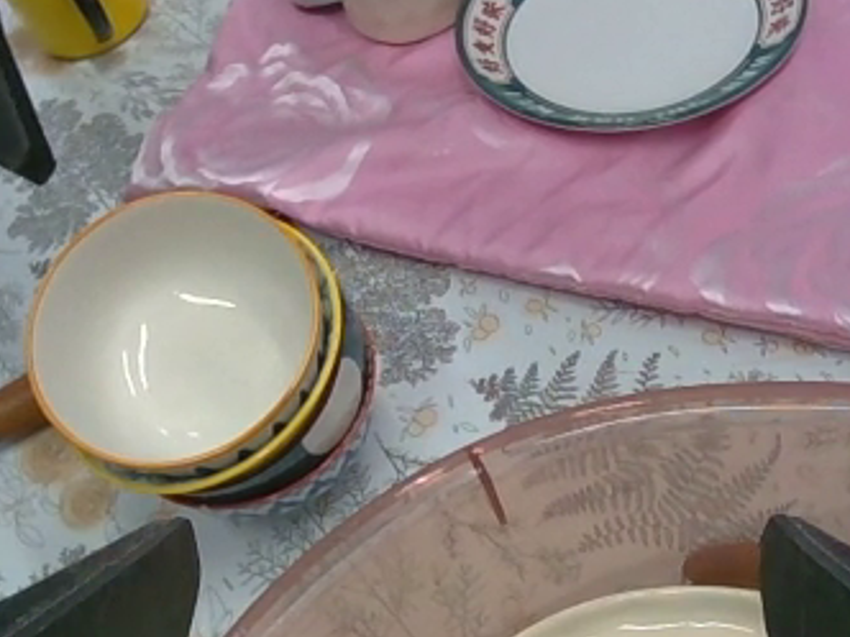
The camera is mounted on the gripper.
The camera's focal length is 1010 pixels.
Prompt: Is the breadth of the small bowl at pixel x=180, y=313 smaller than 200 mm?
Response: Yes.

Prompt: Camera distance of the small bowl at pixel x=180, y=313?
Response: It's about 397 mm away.

